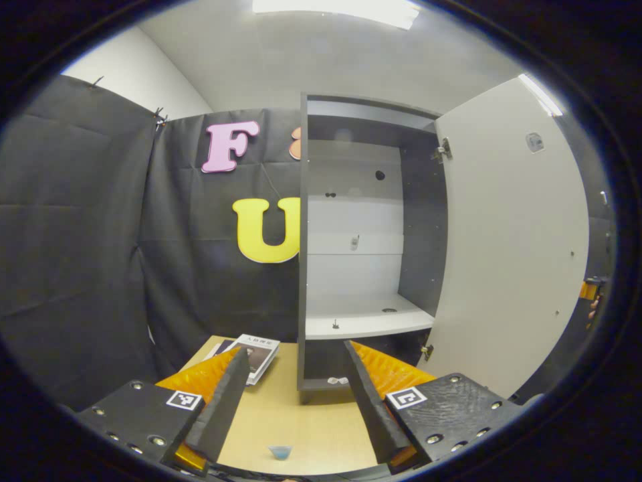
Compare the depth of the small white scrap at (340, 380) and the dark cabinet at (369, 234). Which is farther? The dark cabinet sits farther back.
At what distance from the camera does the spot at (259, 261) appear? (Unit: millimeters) Its depth is about 225 mm.
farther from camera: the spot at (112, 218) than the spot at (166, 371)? no
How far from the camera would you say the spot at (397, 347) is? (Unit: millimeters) The camera is 163 mm from the spot at (397, 347).
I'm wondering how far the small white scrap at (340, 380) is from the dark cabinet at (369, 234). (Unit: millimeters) ~137 mm
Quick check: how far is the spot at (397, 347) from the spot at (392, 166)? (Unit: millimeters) 190 mm
